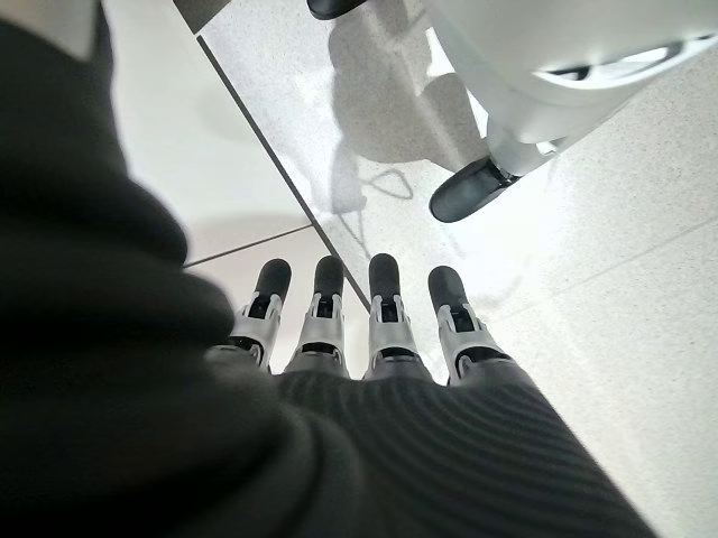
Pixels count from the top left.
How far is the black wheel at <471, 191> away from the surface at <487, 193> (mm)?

22 millimeters.

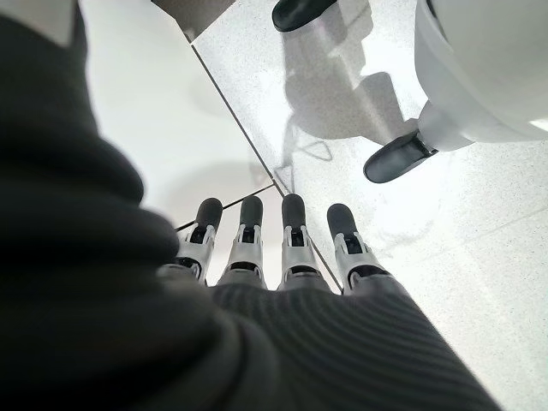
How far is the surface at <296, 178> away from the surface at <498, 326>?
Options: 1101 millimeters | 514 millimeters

514 millimeters

